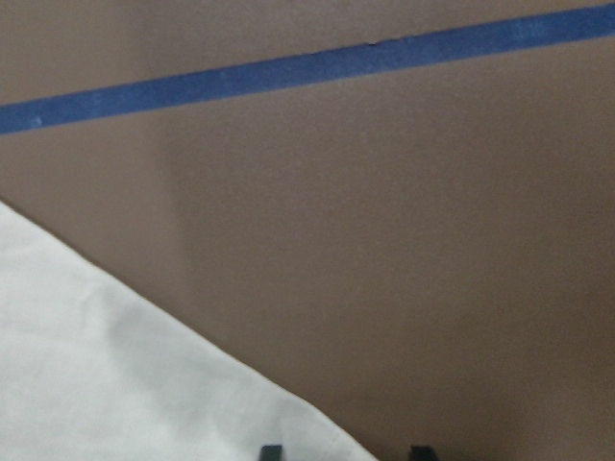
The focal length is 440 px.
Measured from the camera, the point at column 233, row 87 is 152 millimetres away.
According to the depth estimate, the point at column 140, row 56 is 153 millimetres from the camera.
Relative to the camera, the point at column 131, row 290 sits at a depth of 157 millimetres.
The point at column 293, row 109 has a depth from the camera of 151 millimetres.
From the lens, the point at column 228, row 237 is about 155 millimetres away.
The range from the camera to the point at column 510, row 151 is 147 millimetres.
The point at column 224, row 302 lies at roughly 157 millimetres from the camera.
